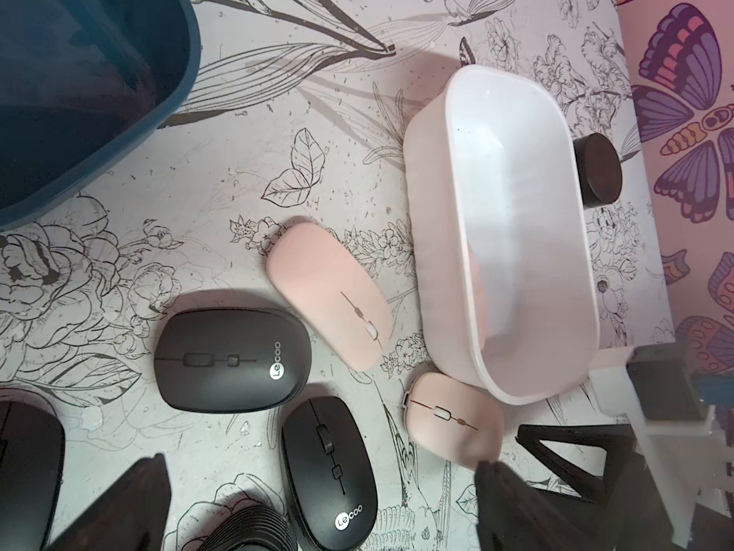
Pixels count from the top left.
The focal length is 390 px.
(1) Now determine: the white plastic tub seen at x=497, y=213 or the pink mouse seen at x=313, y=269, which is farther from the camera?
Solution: The white plastic tub is the more distant one.
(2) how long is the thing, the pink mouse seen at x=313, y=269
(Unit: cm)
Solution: Maybe 11.0cm.
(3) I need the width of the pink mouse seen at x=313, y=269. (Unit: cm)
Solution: Somewhere near 5.5cm.
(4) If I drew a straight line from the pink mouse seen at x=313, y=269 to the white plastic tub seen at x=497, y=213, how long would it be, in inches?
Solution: The distance is about 8.8in.
